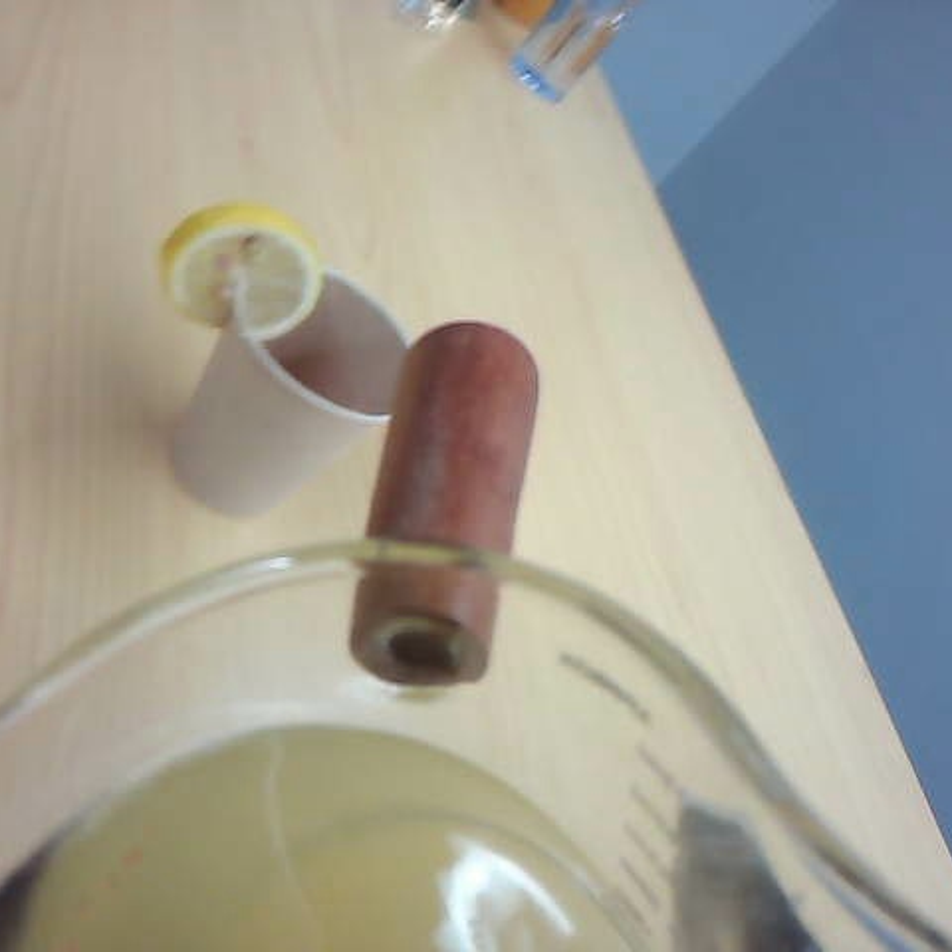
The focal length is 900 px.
1. Before I go further, how long is the beige paper cup? Report lengths in inches.
Somewhere around 4.2 inches.
2. Any idea how wide the beige paper cup is? Report lengths in inches.
I'd put it at 2.5 inches.
3. Where along the depth axis is the yellow lemon slice, counting from the camera? Report lengths in inches.
I'd estimate 12.6 inches.
